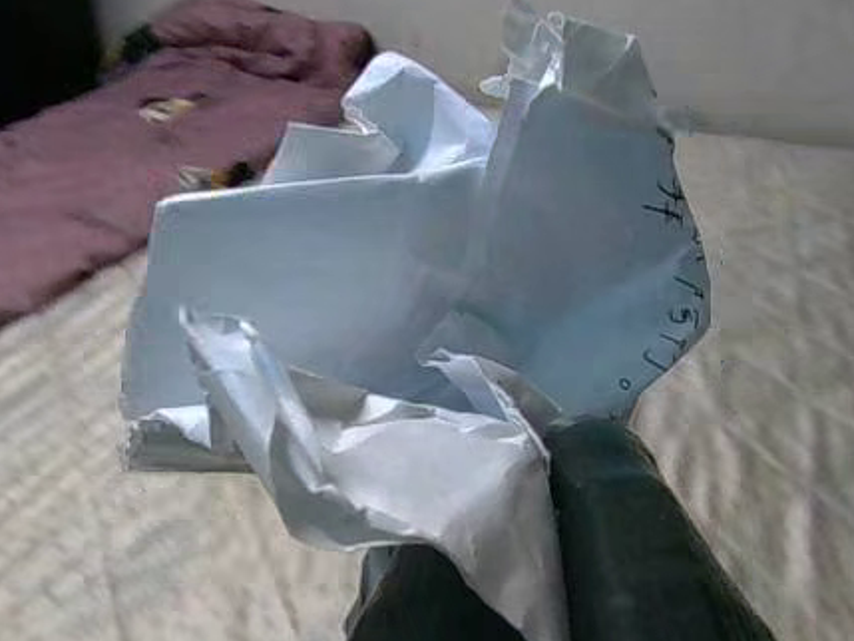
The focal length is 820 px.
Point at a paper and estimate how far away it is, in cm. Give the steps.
Location: (436, 283)
Edges: (172, 199), (650, 380)
Span in pixels = √((650 - 172)² + (380 - 199)²) = 511 px
Actual span ≈ 6.7 cm
Distance from the camera = focal length × actual span / span in pixels = 820 × 6.7 / 511 = 10.8 cm
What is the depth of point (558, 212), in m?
0.104
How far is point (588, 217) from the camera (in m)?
0.105
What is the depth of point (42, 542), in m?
0.549
